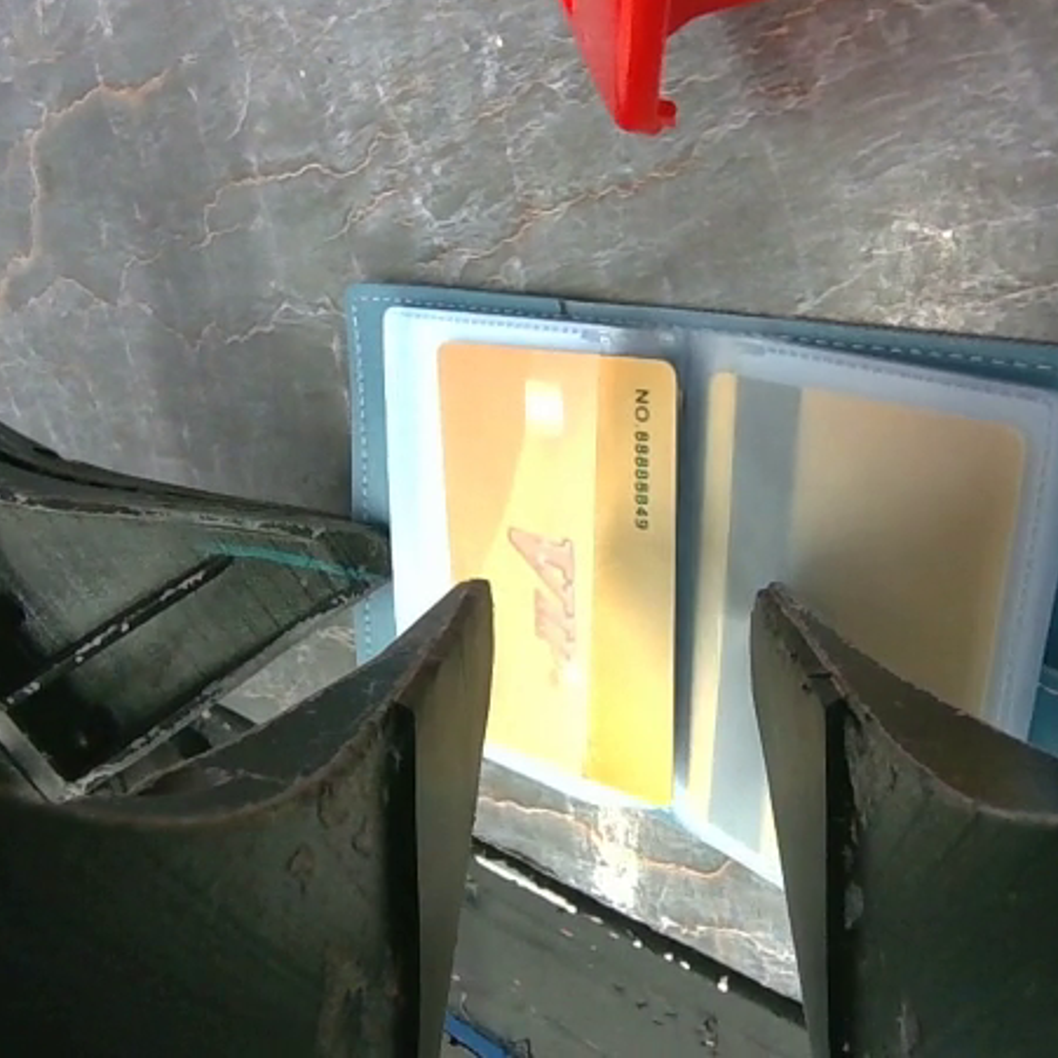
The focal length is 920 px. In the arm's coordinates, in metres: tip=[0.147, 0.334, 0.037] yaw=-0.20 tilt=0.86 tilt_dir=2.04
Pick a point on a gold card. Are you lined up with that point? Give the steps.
Gold card: at (557, 437)
Spot straight below the gripper: (669, 582)
Gap right in the image ≈ -0.023 m
Gap up in the image ≈ 0.023 m
Image right, in the arm's axes = (cos(yaw), sin(yaw)) = (cos(-0.20), sin(-0.20)) = (0.980, -0.199)
Image up, in the arm's axes = (-sin(yaw), cos(yaw)) = (0.199, 0.980)
Move = gap right * image right + gap up * image up = -0.023 * (0.980, -0.199) + 0.023 * (0.199, 0.980) = (-0.018, 0.027) m
New position = tip + move = (0.147, 0.334) + (-0.018, 0.027) = (0.129, 0.361) m
Length of the move = sqrt((-0.018)^2 + 0.027^2) = 0.032 m
Lined up (within 0.02 m)? 0.032 >= 0.02, so no
